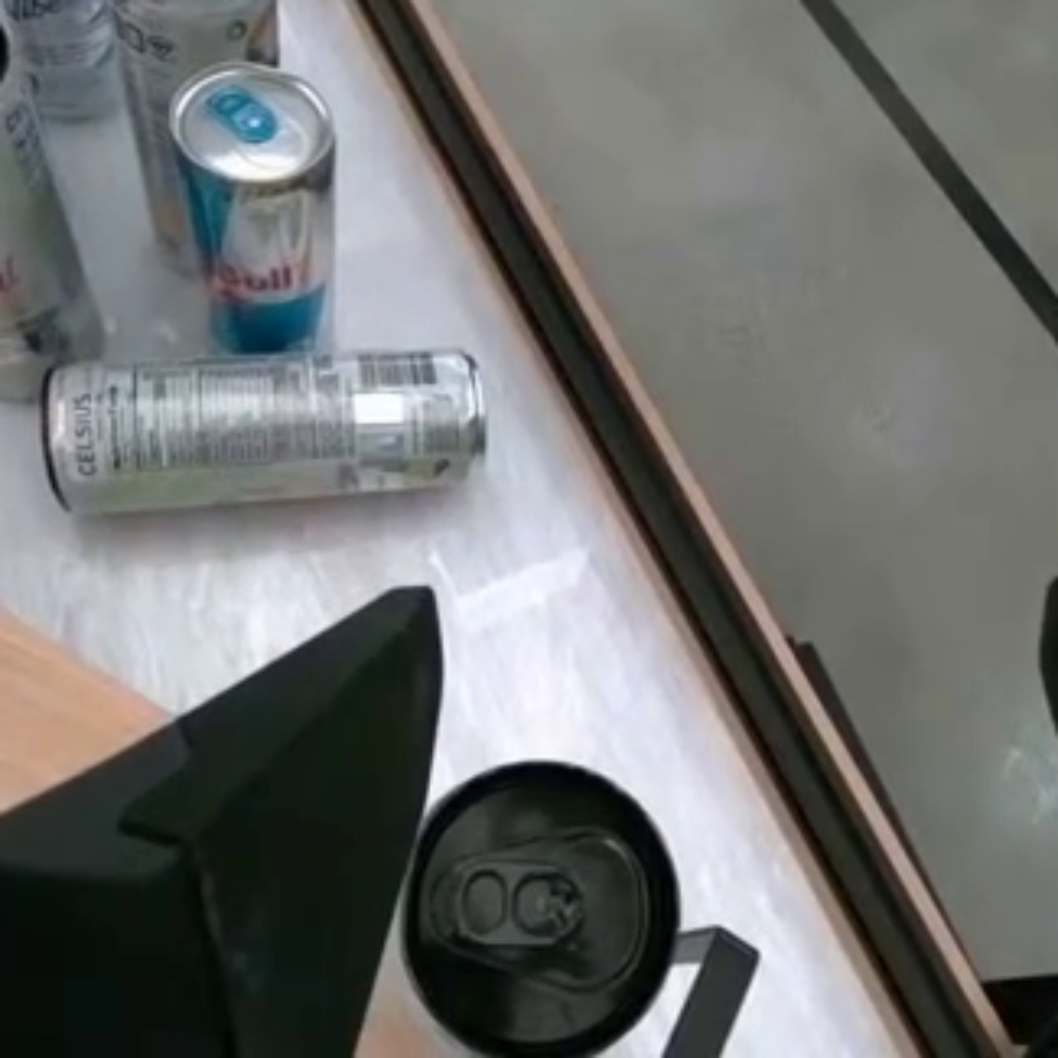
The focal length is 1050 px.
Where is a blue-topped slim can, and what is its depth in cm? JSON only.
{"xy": [258, 206], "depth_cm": 34.7}
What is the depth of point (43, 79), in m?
0.462
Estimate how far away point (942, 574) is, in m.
1.495
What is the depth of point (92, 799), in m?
0.062
